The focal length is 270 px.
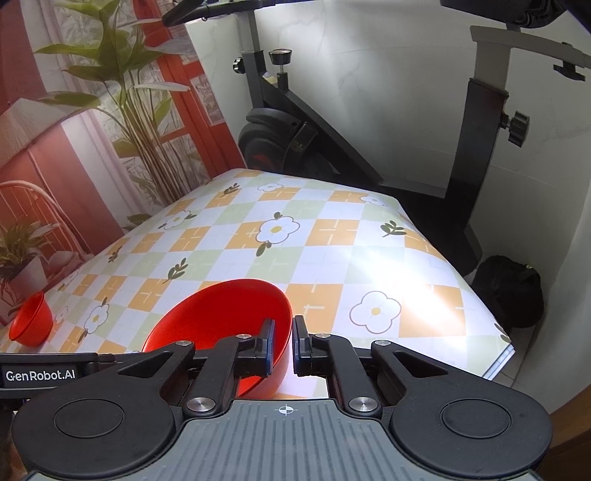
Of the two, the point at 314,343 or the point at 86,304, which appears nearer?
the point at 314,343

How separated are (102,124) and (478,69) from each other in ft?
2.55

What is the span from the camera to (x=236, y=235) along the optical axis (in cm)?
37.7

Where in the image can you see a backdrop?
[55, 141]

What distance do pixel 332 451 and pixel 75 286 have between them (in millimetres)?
594

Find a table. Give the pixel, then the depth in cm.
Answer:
(332, 237), 31.8 cm

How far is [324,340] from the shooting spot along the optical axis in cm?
9.9

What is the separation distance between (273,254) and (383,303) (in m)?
0.14

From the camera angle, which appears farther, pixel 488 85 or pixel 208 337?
pixel 488 85

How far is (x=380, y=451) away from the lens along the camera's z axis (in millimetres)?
41

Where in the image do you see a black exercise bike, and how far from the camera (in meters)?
(296, 122), 0.639 meters

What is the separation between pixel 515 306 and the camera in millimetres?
530

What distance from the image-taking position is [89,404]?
4.7 centimetres

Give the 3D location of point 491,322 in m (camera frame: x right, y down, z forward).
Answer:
(0.171, 0.052, 0.175)

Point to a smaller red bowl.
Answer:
[31,324]

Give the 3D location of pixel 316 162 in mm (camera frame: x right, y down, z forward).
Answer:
(84, -247, 684)

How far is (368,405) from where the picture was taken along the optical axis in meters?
0.06

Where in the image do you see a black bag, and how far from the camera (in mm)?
(510, 292), 547 mm

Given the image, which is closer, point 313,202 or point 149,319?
point 149,319

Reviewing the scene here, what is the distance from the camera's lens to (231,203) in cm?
45.8

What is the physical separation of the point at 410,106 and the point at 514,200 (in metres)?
0.39

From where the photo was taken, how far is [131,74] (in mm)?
498
